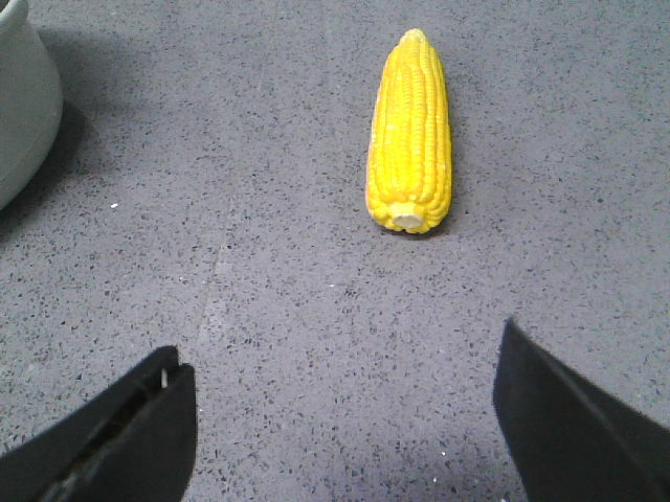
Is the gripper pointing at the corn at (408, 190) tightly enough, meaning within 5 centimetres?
yes
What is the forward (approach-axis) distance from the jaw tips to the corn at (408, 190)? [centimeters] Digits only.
18.3
